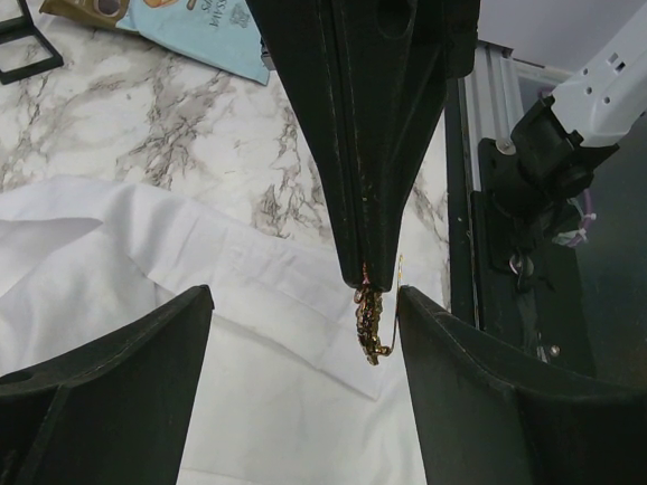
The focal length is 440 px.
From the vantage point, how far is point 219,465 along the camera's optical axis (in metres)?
0.34

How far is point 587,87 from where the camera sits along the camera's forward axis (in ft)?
1.26

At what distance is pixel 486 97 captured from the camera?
642mm

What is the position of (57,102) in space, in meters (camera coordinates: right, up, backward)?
(-0.292, 0.154, -0.475)

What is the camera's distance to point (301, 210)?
47.5cm

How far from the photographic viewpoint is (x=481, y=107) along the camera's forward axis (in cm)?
62.9

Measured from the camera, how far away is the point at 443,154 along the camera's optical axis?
0.57 meters

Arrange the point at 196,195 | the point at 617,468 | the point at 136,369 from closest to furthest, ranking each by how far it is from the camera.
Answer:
the point at 617,468, the point at 136,369, the point at 196,195

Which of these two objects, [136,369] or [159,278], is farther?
[159,278]

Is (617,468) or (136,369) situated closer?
(617,468)

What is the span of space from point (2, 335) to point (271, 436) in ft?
0.70

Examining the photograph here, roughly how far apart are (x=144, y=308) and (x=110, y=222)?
0.08 m

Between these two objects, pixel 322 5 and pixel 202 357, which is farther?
pixel 202 357

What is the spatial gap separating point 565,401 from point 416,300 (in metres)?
0.08

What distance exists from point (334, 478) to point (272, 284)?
172 mm

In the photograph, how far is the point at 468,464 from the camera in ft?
0.26

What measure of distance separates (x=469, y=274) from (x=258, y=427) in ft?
0.92

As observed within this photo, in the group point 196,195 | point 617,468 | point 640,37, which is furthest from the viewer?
point 196,195

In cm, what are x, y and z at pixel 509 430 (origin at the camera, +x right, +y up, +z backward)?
(2.7, -2.7, -6.2)

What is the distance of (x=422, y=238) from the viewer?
49.2 centimetres

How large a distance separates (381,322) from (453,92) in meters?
0.39

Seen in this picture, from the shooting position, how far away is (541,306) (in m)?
0.48

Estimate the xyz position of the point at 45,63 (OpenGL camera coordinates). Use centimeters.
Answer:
(-31.5, 20.3, -48.9)
